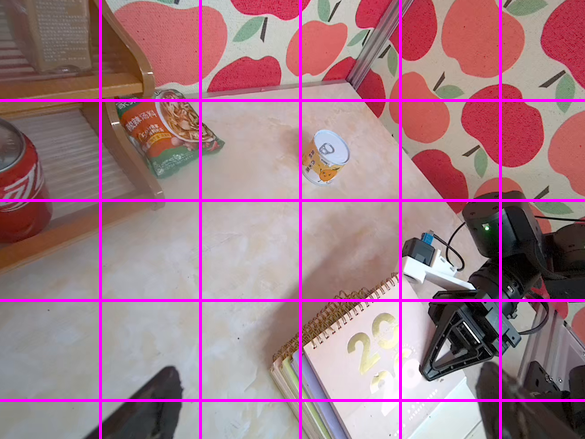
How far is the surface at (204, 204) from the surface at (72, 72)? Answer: ~20.5 centimetres.
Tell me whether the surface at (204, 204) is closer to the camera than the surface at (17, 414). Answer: Nope.
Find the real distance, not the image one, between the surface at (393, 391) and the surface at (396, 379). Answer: ~1.2 centimetres.
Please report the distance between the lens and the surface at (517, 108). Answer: ~59.7 centimetres.
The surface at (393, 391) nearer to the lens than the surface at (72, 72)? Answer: Nope.
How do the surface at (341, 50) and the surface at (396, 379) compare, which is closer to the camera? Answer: The surface at (396, 379).
